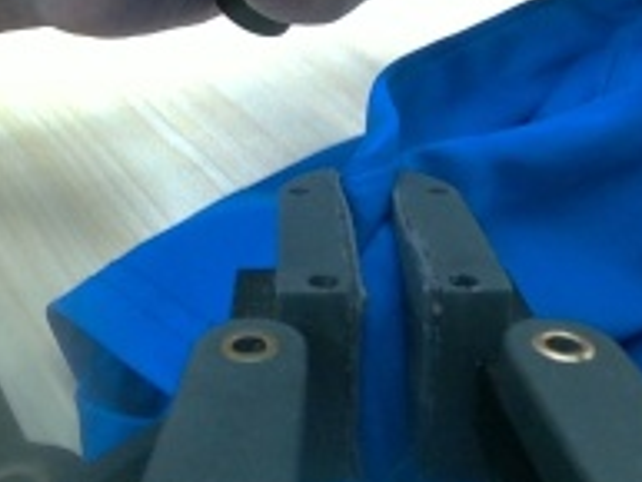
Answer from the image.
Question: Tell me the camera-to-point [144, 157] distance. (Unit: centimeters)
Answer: 24.1 cm

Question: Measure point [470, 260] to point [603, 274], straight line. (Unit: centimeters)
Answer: 6.7 cm

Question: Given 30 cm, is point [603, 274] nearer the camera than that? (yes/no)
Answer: yes

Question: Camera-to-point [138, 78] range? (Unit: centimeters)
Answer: 27.1 cm

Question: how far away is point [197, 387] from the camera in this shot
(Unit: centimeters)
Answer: 6.4 cm

